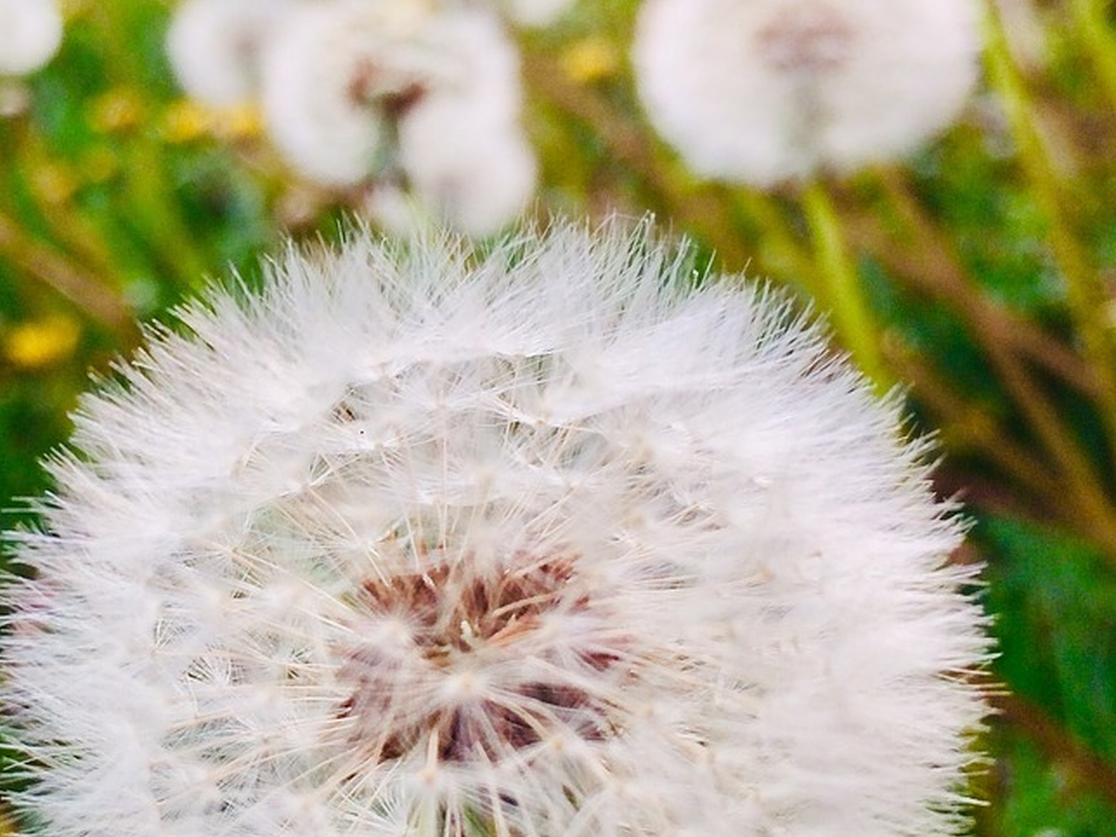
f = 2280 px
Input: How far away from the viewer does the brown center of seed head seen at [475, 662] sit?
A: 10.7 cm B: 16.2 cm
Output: A
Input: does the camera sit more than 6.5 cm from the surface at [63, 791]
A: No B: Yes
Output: B
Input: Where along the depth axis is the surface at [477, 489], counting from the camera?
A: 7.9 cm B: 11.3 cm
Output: B
